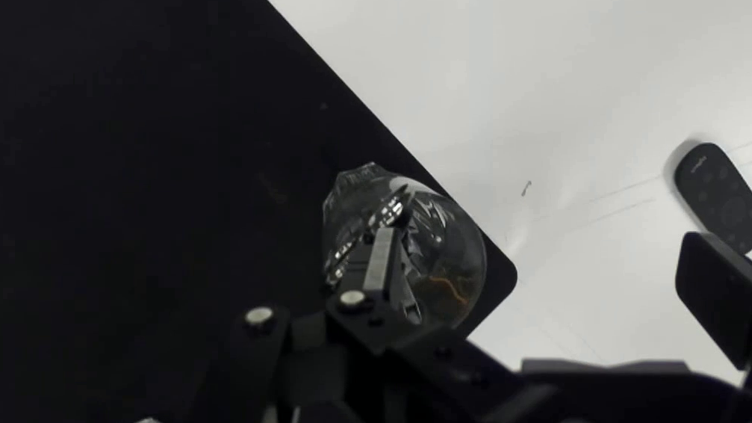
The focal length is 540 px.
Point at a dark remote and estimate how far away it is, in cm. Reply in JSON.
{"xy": [721, 196], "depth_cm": 47.0}
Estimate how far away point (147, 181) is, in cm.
33.2
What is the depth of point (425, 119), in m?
0.379
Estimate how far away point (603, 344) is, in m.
0.476
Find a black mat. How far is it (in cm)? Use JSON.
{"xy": [117, 105], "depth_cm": 31.8}
